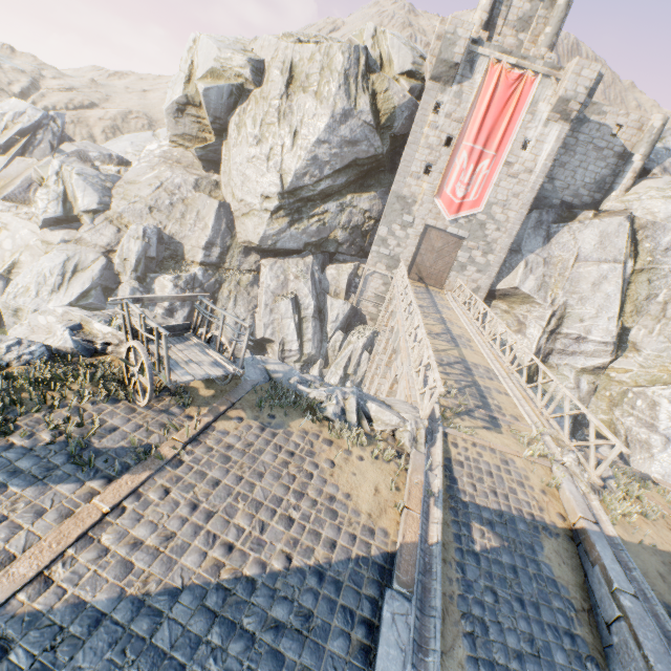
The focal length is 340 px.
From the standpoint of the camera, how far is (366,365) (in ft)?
80.9

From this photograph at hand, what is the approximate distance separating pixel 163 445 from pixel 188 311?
63.9 feet

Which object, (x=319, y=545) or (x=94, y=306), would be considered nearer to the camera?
(x=319, y=545)

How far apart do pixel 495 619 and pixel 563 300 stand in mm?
23110

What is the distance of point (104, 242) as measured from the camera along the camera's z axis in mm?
23500

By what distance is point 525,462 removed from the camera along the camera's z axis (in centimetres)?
823

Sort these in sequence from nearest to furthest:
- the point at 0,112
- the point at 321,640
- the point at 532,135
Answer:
1. the point at 321,640
2. the point at 532,135
3. the point at 0,112

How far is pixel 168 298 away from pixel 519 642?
330 inches

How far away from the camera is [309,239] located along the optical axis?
2503cm

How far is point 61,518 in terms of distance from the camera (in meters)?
4.18

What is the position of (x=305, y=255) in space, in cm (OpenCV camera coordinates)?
(-230, -616, 2578)

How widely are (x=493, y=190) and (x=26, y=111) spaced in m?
36.3

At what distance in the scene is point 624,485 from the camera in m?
8.29

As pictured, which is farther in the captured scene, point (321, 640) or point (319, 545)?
point (319, 545)

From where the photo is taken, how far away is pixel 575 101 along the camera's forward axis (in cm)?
1952

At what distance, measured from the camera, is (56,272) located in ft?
69.6

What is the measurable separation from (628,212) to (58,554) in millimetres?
31546

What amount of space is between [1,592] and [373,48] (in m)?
30.9

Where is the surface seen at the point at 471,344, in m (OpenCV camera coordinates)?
(6.14, 0.40, 15.16)

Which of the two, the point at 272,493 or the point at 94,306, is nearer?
the point at 272,493

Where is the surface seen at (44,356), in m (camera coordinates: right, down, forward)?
(-5.40, 0.40, 6.23)

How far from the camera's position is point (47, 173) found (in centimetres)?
2394

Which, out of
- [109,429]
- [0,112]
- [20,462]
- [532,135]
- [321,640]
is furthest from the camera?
[0,112]
